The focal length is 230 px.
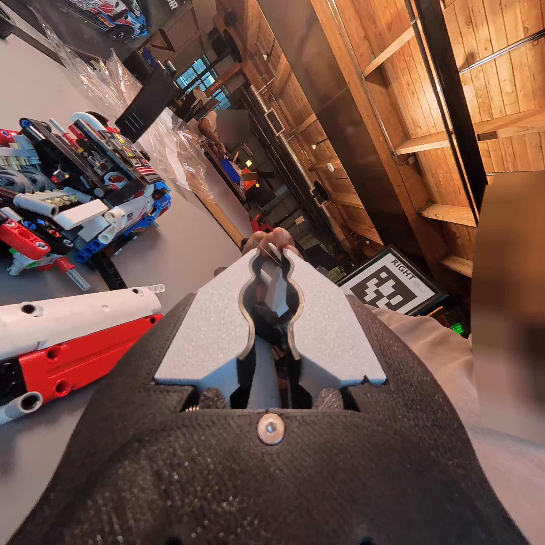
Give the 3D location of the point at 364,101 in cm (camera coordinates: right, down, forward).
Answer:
(139.5, -260.2, 347.3)

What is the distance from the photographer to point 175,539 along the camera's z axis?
0.037 metres

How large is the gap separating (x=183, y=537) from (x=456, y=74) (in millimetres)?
3364

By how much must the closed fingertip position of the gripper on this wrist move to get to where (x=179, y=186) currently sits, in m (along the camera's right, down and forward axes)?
(-0.231, -0.200, 0.417)

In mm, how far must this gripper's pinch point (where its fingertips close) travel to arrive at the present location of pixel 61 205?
148

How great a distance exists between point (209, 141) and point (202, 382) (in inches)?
124.39

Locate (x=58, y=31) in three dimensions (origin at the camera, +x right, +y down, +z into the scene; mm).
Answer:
(-382, -430, 407)

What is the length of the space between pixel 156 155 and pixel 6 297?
40.4 centimetres

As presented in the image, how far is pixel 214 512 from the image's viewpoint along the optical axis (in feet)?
0.129

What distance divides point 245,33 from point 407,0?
4336 mm

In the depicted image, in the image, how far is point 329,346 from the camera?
0.242 ft

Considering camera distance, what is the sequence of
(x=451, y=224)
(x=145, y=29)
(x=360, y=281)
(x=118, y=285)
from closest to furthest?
1. (x=118, y=285)
2. (x=145, y=29)
3. (x=360, y=281)
4. (x=451, y=224)

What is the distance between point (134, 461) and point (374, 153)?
4.572 metres

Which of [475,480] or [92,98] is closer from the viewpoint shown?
[475,480]

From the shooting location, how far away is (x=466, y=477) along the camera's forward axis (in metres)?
0.047

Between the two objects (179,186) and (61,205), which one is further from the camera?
(179,186)

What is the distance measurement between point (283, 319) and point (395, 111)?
456.9cm

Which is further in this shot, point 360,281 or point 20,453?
point 360,281

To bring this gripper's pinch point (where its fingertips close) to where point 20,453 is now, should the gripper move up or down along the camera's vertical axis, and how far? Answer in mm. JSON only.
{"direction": "down", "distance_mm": 86}

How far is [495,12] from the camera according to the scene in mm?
1937

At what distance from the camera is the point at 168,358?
0.069 metres

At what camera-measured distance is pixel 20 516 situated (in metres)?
0.081

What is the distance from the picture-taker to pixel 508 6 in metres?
1.857

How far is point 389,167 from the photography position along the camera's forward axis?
3.880m

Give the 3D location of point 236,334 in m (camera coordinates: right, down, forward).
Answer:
(-0.012, 0.021, 0.077)

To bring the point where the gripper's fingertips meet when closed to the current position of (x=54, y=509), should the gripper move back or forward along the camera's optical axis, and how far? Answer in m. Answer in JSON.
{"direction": "back", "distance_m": 0.111}

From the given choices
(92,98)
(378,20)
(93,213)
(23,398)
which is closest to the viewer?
(23,398)
